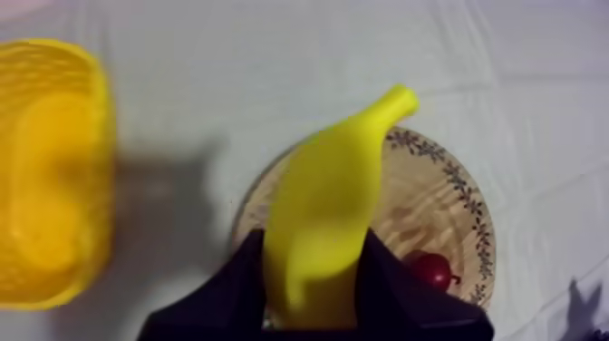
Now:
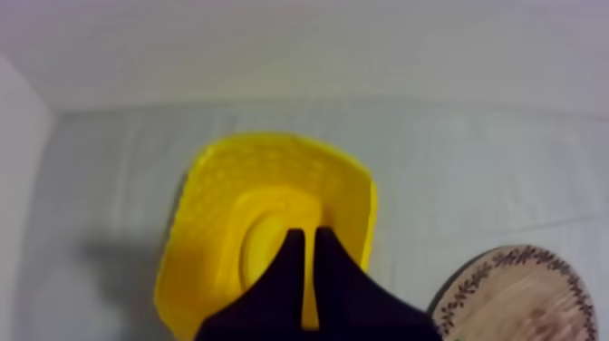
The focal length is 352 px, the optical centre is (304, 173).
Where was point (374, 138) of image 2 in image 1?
[162, 13]
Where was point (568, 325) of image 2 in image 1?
[449, 227]
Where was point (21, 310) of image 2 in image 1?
out of view
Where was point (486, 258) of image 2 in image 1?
[309, 143]
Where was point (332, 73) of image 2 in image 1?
out of view
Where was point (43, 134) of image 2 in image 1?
out of view
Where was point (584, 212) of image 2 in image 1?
[468, 81]
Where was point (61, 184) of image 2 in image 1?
out of view
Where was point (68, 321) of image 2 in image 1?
out of view
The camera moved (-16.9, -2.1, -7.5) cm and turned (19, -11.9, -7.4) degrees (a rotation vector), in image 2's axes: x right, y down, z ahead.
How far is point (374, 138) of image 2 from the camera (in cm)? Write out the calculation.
Match in image 1: (162, 13)
Lens distortion: too large to triangulate
Depth by eye ≈ 49.9 cm
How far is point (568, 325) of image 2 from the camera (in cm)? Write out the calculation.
Match in image 1: (449, 227)
Lens distortion: too large to triangulate
Depth by eye ≈ 37.5 cm
